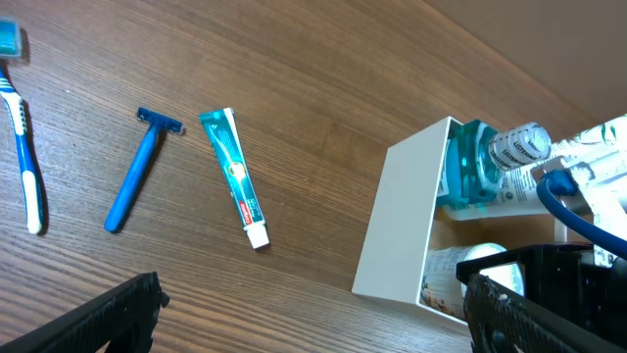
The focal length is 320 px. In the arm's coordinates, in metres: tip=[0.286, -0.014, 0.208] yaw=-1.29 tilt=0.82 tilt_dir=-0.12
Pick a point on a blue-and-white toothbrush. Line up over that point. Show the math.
Blue-and-white toothbrush: pixel (31, 185)
Going straight down, the gripper lands at: (219, 274)
Offset right in the picture ≈ -0.150 m
Offset up in the picture ≈ 0.064 m
Picture right, in the arm's axes = (cos(yaw), sin(yaw)) = (cos(-1.29), sin(-1.29)) = (0.277, -0.961)
Picture up, in the arm's axes = (-sin(yaw), cos(yaw)) = (0.961, 0.277)
Move = offset right × picture right + offset up × picture up = -0.150 × (0.277, -0.961) + 0.064 × (0.961, 0.277) = (0.020, 0.162) m
Target = tip + move = (0.286, -0.014) + (0.020, 0.162) = (0.306, 0.148) m
Length of the move = √(0.020² + 0.162²) = 0.163 m
Lined up before the move (within 0.02 m)? 0.163 ≥ 0.02, so no
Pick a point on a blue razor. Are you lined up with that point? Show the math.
Blue razor: pixel (162, 123)
Going straight down, the gripper lands at: (219, 274)
Offset right in the picture ≈ -0.066 m
Offset up in the picture ≈ 0.133 m
Picture right, in the arm's axes = (cos(yaw), sin(yaw)) = (cos(-1.29), sin(-1.29)) = (0.277, -0.961)
Picture up, in the arm's axes = (-sin(yaw), cos(yaw)) = (0.961, 0.277)
Move = offset right × picture right + offset up × picture up = -0.066 × (0.277, -0.961) + 0.133 × (0.961, 0.277) = (0.110, 0.100) m
Target = tip + move = (0.286, -0.014) + (0.110, 0.100) = (0.396, 0.086) m
Length of the move = √(0.110² + 0.100²) = 0.149 m
Lined up (within 0.02 m)? 0.149 ≥ 0.02, so no
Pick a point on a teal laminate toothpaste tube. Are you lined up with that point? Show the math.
Teal laminate toothpaste tube: pixel (218, 121)
Going straight down, the gripper lands at: (219, 274)
Offset right in the picture ≈ -0.015 m
Offset up in the picture ≈ 0.146 m
Picture right, in the arm's axes = (cos(yaw), sin(yaw)) = (cos(-1.29), sin(-1.29)) = (0.277, -0.961)
Picture up, in the arm's axes = (-sin(yaw), cos(yaw)) = (0.961, 0.277)
Move = offset right × picture right + offset up × picture up = -0.015 × (0.277, -0.961) + 0.146 × (0.961, 0.277) = (0.136, 0.055) m
Target = tip + move = (0.286, -0.014) + (0.136, 0.055) = (0.422, 0.041) m
Length of the move = √(0.136² + 0.055²) = 0.147 m
Lined up (within 0.02 m)? 0.147 ≥ 0.02, so no
